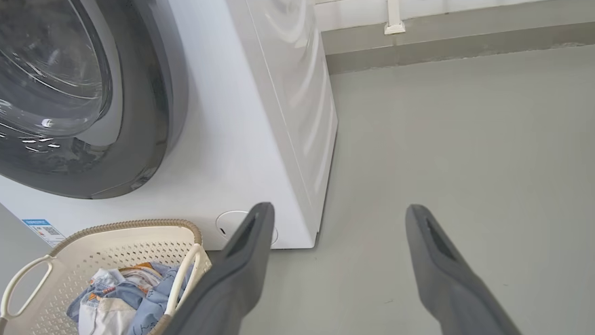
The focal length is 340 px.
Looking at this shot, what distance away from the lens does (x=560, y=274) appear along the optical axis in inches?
17.84

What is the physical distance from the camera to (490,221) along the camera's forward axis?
1.816 feet

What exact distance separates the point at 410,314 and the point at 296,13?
1.650ft

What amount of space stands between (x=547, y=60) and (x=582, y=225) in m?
0.617

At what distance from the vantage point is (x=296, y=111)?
540mm

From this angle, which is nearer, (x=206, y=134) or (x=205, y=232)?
(x=206, y=134)

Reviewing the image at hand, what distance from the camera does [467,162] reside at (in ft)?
2.213

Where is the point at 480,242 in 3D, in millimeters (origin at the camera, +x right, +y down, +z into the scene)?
(300, 123, 529)

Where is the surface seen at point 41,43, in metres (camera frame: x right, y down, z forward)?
(-0.353, -0.172, 0.485)

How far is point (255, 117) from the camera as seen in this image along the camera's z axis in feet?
1.422

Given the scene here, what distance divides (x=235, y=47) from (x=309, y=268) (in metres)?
0.382

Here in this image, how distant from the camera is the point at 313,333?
0.498m

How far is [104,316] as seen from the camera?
1.703 feet

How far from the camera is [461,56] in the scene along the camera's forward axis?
1013 millimetres

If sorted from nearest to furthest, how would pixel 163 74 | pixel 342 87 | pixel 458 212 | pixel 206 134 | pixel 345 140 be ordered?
pixel 163 74, pixel 206 134, pixel 458 212, pixel 345 140, pixel 342 87

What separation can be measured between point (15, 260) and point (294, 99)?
2.569ft

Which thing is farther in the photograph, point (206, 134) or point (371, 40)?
point (371, 40)

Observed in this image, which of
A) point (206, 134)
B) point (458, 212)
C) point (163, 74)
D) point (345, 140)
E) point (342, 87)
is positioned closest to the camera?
point (163, 74)

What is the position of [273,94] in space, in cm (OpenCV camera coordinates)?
(-3.1, -9.8, 45.3)

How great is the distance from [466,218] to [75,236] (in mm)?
676

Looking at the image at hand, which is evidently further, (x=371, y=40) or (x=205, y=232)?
(x=371, y=40)

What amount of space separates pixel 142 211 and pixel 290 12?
1.362 feet

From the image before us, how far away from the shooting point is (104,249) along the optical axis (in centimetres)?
63.1
